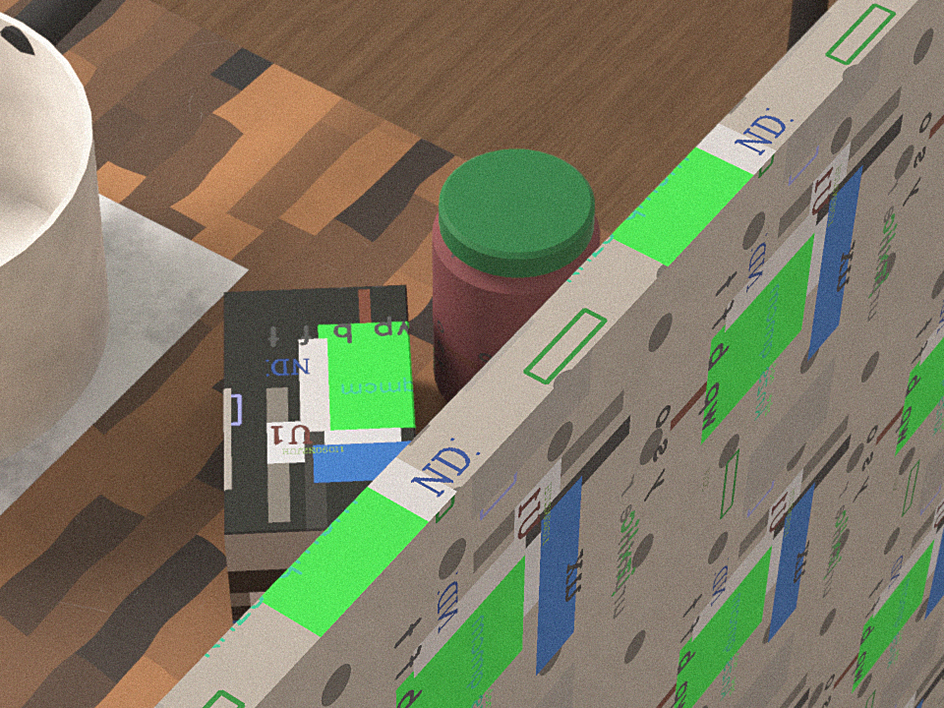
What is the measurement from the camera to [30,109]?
1.266 metres

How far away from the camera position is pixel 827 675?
1151mm

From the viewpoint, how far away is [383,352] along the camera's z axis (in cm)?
117.6

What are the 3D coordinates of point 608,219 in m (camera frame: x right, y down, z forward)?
(0.124, -0.122, 2.529)

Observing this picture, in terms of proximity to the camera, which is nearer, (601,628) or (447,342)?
(601,628)

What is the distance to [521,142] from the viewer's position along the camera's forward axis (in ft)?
8.521

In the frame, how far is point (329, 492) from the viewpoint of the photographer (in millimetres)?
1125

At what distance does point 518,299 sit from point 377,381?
6.9 centimetres

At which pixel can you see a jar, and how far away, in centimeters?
[502, 253], 114.5 centimeters

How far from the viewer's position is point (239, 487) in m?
1.126

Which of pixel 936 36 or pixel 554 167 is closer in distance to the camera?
pixel 936 36

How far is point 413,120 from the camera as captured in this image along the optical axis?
2616 millimetres

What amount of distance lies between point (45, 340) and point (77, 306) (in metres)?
0.024

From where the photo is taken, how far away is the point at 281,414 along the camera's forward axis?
1152 mm

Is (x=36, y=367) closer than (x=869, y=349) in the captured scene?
No

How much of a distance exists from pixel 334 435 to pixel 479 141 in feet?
4.831

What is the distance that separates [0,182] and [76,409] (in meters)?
0.143

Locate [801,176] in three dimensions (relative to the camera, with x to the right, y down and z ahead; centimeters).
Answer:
(10.0, -5.4, 84.4)
